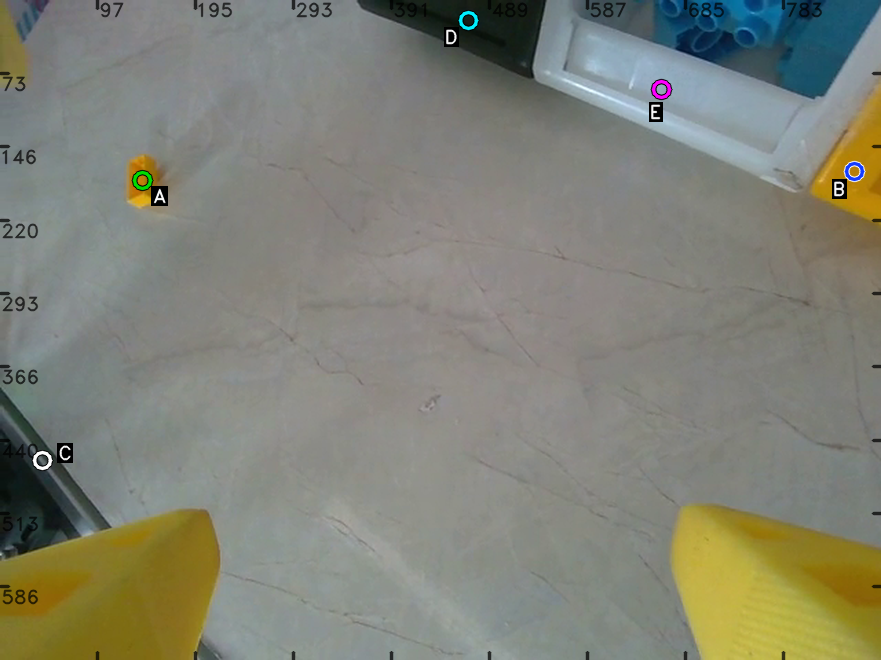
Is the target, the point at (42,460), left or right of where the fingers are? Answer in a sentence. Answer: It's left for the point at (42,460).
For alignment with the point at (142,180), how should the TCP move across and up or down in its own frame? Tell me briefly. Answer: 0.194 metres to the left and 0.006 metres up, roughly.
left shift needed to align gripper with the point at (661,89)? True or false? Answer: false
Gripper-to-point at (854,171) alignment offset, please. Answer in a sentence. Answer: Slide 0.130 metres to the right and 0.044 metres up.
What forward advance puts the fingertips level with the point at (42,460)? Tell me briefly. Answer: Something like 0.203 metres.
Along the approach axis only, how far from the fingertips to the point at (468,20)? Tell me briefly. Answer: 0.218 metres in the pointing direction.
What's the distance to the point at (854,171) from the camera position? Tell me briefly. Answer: Close to 0.168 metres.
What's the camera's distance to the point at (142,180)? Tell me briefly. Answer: Close to 0.351 metres.
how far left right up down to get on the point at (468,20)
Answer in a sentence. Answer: Shift it 0.013 metres to the right and 0.092 metres up.
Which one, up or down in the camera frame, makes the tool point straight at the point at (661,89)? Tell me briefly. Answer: In the picture, up.
